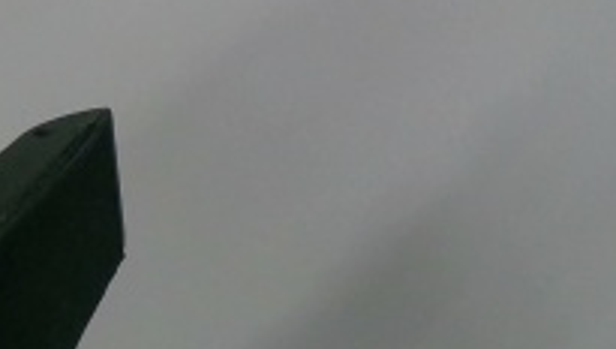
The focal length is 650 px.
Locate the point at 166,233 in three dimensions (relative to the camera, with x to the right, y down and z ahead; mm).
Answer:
(-37, 15, 175)

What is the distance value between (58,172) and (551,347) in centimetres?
11.0

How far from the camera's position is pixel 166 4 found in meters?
0.205

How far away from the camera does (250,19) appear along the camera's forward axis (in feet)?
0.640

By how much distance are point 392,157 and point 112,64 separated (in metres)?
0.094

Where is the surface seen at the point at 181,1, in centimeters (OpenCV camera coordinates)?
(-4.0, -5.5, 20.4)

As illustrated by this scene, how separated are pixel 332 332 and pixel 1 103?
0.421 feet

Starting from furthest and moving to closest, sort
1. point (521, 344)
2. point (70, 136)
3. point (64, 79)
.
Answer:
point (64, 79) → point (521, 344) → point (70, 136)

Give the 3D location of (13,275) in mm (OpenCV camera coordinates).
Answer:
(-31, 10, 71)

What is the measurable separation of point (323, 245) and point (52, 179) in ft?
0.306

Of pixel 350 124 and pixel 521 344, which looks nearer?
pixel 521 344

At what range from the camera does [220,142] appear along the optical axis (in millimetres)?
182

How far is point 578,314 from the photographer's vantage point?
14.4 centimetres

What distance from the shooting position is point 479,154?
0.163 metres

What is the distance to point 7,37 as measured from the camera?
0.711 feet

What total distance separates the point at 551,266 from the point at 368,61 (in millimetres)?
71

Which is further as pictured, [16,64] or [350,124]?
[16,64]

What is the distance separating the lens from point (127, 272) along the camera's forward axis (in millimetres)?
174

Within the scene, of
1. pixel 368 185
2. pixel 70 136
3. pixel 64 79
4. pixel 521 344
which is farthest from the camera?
pixel 64 79

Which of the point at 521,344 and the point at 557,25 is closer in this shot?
the point at 521,344

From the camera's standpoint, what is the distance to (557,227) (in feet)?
0.498

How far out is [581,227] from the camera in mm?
151
